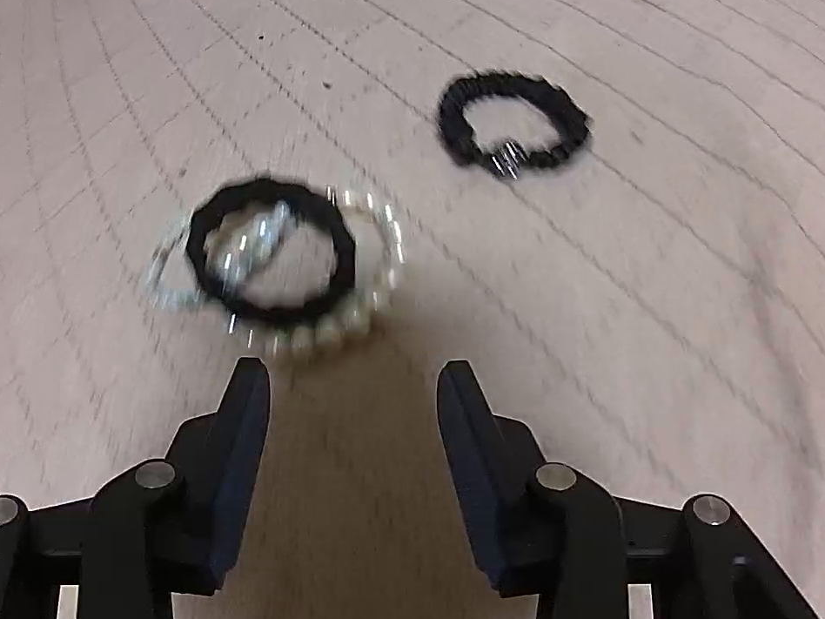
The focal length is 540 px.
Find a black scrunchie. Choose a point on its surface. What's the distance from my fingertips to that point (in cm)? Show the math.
Where the fingertips would meet: at (355, 381), depth ≈ 12.9 cm
Black scrunchie: at (308, 205), depth ≈ 18.3 cm
Ahead = object depth - fingertip depth = 18.3 - 12.9 = 5.4 cm
Right of the fingertips ≈ -1.6 cm
Down from the fingertips ≈ -4.7 cm
Distance = sqrt(ahead^2 + right^2 + down^2) = sqrt(5.4^2 + (-1.6)^2 + (-4.7)^2) = 7.3 cm
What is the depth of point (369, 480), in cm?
14.1
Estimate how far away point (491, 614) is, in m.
0.111
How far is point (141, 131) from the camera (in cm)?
25.4
